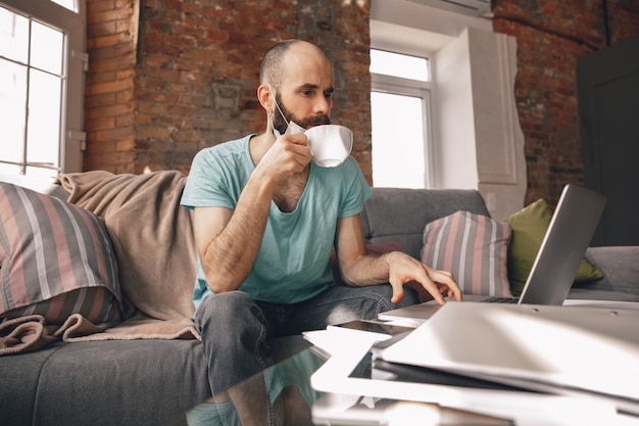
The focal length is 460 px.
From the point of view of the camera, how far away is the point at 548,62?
425cm

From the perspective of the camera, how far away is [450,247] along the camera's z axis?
195 cm

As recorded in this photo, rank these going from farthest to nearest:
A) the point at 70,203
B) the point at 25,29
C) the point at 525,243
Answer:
the point at 25,29, the point at 525,243, the point at 70,203

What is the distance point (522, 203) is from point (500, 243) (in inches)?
88.9

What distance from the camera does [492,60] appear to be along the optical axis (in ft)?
13.0

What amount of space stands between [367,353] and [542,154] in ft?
13.9

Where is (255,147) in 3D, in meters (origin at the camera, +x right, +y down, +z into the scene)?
(-0.19, -0.19, 1.36)

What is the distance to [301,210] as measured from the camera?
1.29m

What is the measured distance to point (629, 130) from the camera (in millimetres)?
3852

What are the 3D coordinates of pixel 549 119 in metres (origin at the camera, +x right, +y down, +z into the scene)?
(2.12, -0.86, 4.24)

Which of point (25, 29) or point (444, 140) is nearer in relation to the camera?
point (25, 29)

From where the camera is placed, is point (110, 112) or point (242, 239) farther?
point (110, 112)

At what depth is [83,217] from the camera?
4.25ft

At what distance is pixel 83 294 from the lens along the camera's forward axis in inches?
45.6

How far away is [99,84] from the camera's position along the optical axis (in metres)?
3.04

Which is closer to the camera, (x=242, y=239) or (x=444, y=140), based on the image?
(x=242, y=239)

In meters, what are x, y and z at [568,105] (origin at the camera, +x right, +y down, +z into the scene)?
(2.34, -1.01, 4.34)

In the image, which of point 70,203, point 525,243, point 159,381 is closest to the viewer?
point 159,381

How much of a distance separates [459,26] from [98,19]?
9.31 feet

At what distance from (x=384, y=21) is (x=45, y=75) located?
2463 mm

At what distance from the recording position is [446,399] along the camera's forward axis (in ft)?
1.13

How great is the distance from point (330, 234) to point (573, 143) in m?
3.88

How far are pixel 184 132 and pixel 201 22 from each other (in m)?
0.76
